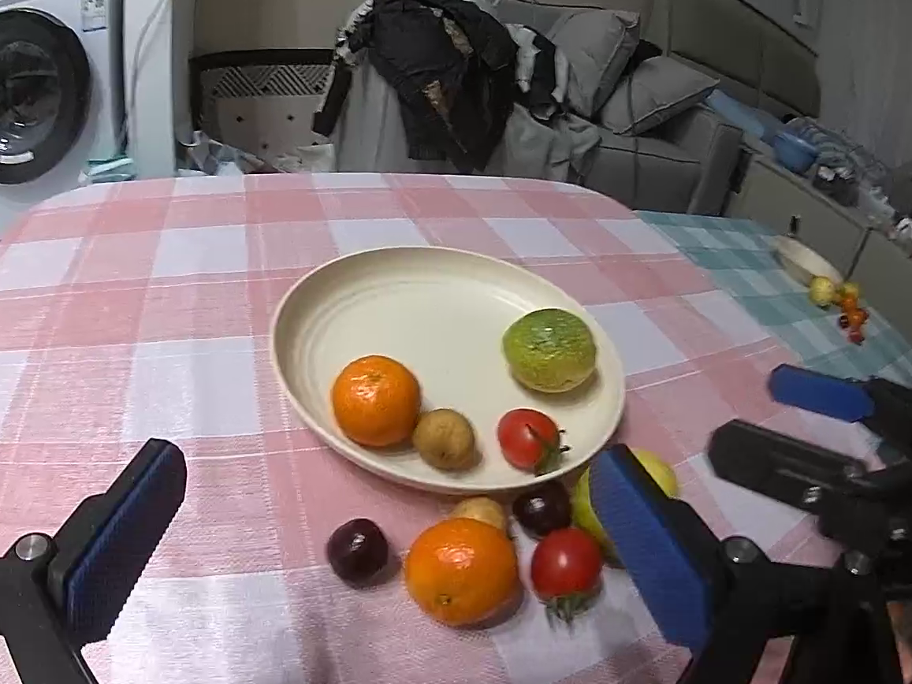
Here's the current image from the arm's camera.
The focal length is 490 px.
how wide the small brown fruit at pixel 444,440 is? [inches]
1.1 inches
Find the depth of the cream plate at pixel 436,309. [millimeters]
332 millimeters
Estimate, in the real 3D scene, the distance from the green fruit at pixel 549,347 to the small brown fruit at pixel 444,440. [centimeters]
9.2 centimeters
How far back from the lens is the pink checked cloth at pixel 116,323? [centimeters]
28.4 centimeters
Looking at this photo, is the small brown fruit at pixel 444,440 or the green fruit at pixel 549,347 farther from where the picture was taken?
the green fruit
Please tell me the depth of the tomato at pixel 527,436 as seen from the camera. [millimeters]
228 millimeters
